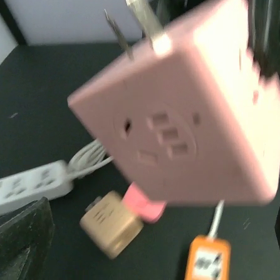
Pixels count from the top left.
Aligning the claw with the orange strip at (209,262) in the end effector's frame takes 6 cm to the right and 21 cm down.
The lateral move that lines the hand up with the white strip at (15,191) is 24 cm to the left.
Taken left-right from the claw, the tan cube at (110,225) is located 7 cm to the left.
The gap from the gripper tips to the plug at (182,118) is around 4 cm.
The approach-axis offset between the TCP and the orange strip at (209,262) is 14 cm.
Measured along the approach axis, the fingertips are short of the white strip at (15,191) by 24 cm.
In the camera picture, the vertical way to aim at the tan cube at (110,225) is down.
